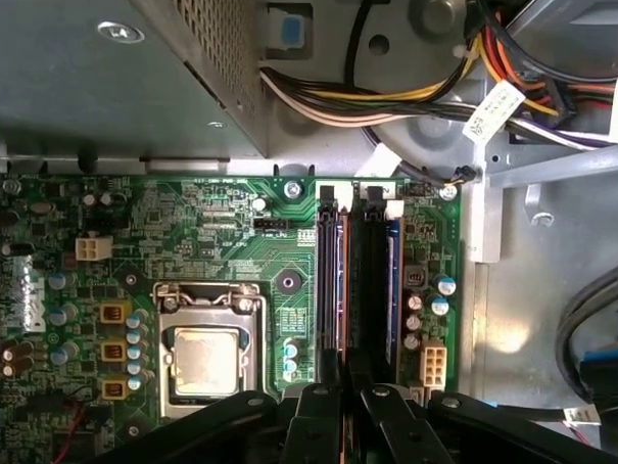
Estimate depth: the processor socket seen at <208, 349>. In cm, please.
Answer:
About 18.8 centimetres.
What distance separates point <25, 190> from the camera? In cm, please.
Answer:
About 19.1 centimetres.
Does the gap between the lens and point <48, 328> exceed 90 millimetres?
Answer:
Yes.
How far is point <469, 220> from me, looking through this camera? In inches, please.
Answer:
About 7.7 inches.
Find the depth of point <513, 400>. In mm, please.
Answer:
About 210 millimetres.
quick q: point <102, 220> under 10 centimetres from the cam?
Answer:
No.
